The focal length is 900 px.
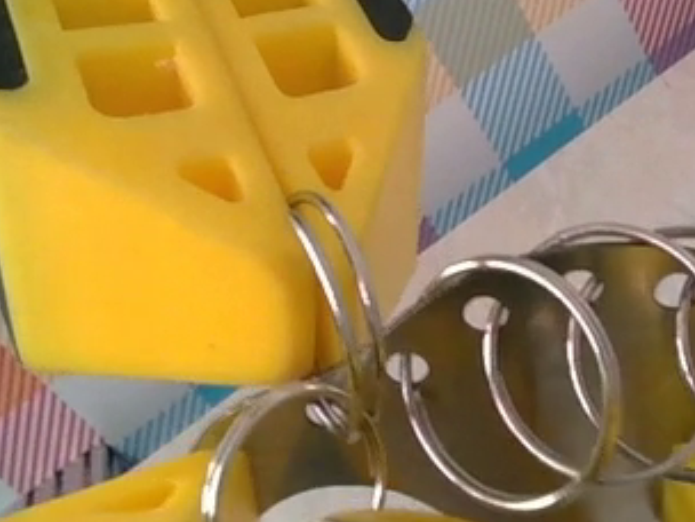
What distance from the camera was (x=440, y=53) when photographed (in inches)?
30.33

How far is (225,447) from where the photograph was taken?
0.092 meters

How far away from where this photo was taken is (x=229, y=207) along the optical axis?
8.5 centimetres

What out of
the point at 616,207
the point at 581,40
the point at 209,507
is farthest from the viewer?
the point at 581,40

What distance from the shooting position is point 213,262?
0.084m

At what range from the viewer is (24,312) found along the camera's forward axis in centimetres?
9.8

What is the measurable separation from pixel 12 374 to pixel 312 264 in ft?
2.524

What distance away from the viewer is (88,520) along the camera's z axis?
0.265 feet

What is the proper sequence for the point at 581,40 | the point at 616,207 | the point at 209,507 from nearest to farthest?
the point at 209,507
the point at 616,207
the point at 581,40

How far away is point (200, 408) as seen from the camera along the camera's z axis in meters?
0.857

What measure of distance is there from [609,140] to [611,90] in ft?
0.394

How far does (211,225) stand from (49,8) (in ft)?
0.109

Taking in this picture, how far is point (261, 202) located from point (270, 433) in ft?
0.082

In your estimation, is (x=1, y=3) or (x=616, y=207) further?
(x=616, y=207)

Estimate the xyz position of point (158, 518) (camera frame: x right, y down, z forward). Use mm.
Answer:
(-16, 21, 80)

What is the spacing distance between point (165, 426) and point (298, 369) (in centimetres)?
79.4

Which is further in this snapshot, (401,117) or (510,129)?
(510,129)

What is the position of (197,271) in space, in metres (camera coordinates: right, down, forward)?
(-0.014, 0.001, 0.085)

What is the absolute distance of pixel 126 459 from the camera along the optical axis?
2.792 ft

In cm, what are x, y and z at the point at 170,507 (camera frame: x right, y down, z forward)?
(-1.5, 2.1, 8.2)

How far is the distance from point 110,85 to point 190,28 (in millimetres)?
11

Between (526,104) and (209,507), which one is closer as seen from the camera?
(209,507)

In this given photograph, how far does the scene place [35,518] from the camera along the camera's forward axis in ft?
0.267
